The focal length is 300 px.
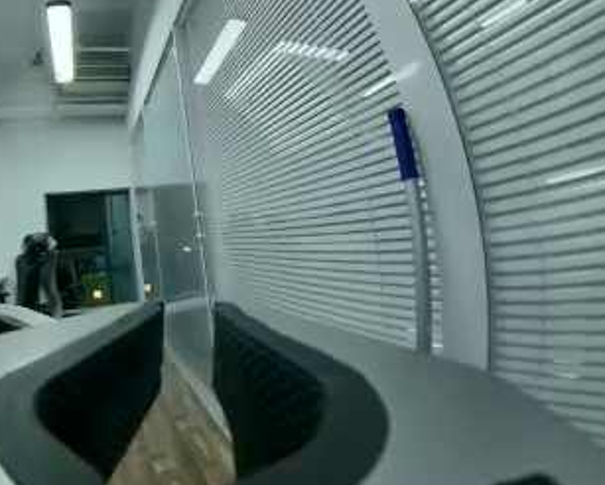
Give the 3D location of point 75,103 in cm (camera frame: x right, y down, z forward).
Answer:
(-301.4, -183.0, 293.0)

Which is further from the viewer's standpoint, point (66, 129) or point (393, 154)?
point (66, 129)

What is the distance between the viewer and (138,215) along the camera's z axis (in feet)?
11.675

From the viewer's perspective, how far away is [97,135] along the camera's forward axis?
11.207 ft

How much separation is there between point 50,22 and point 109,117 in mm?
2343

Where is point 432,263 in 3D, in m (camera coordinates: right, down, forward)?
(0.258, 0.046, 0.631)

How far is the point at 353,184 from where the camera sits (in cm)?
75.3

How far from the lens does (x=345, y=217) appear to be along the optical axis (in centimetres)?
79.8

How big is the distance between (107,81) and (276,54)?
3.604 meters

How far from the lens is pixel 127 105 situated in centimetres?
336.2

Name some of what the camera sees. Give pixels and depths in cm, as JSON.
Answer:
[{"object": "handle", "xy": [418, 239], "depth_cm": 63.9}]

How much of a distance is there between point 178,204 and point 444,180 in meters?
1.756

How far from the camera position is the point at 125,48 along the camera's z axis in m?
2.654

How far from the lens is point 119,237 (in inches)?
155.52

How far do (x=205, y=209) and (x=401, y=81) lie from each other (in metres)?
1.217

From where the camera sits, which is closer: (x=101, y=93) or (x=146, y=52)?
(x=146, y=52)

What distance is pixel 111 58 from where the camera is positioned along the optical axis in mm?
2856

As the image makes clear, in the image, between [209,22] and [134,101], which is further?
[134,101]
